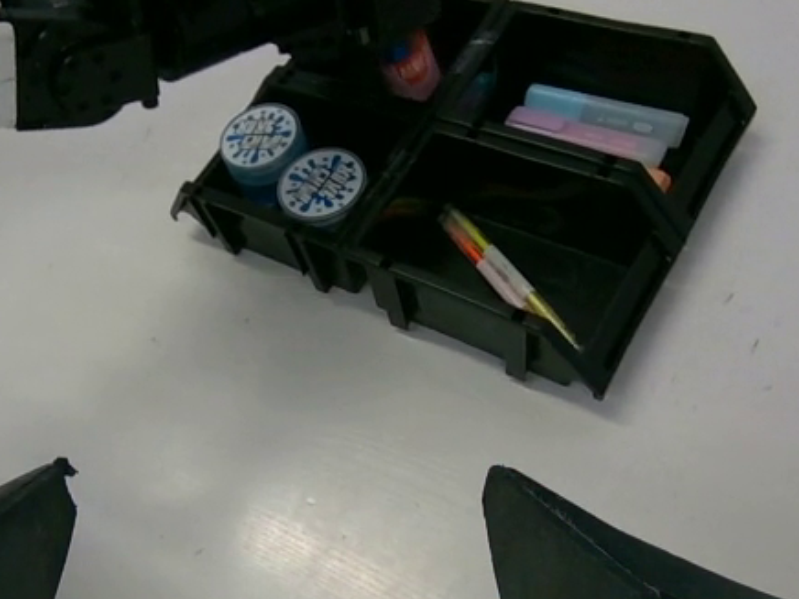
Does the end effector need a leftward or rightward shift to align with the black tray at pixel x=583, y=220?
right
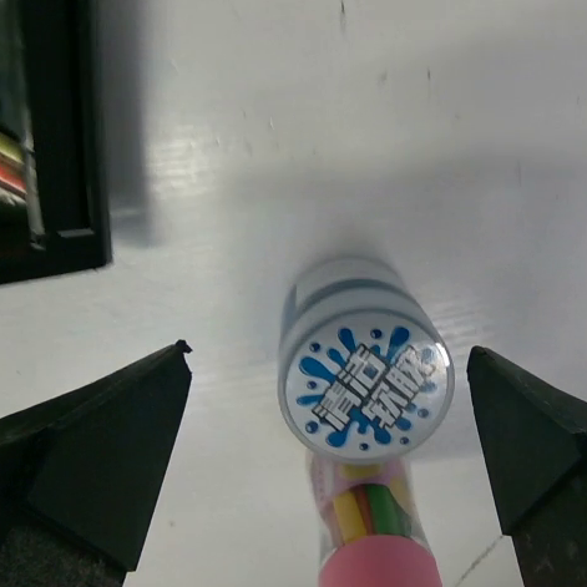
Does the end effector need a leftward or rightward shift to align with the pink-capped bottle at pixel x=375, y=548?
right
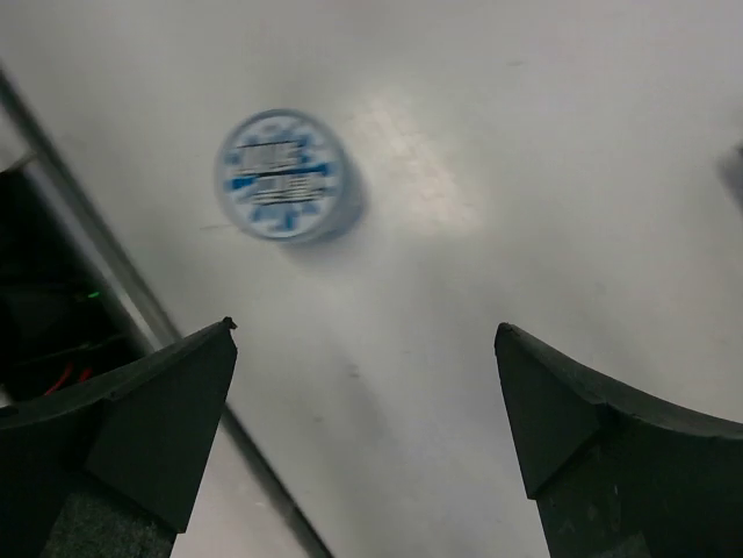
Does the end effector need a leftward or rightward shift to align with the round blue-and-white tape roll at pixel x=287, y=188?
left
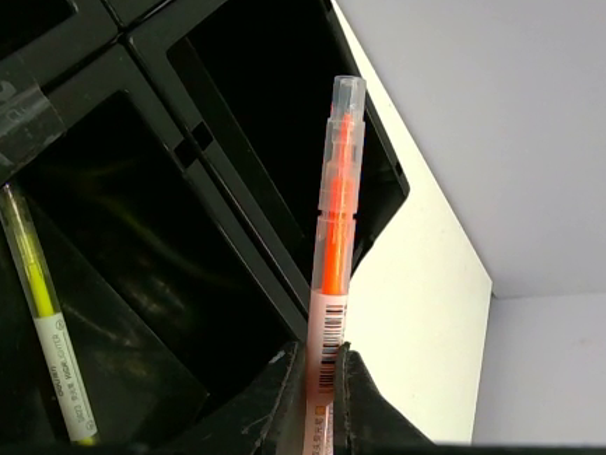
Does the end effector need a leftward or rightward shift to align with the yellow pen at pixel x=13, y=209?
left
